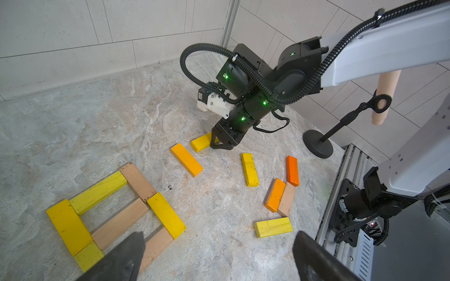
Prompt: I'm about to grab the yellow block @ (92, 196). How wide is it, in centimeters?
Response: About 3.2 centimeters.

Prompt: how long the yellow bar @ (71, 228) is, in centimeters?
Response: About 8.7 centimeters.

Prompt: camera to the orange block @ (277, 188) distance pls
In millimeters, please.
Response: About 411 millimeters.

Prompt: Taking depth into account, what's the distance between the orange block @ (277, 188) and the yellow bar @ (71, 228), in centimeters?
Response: About 42.5 centimeters.

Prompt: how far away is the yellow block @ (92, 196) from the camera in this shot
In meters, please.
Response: About 0.290 meters.

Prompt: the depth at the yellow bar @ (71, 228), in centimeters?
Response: About 25.7 centimeters.

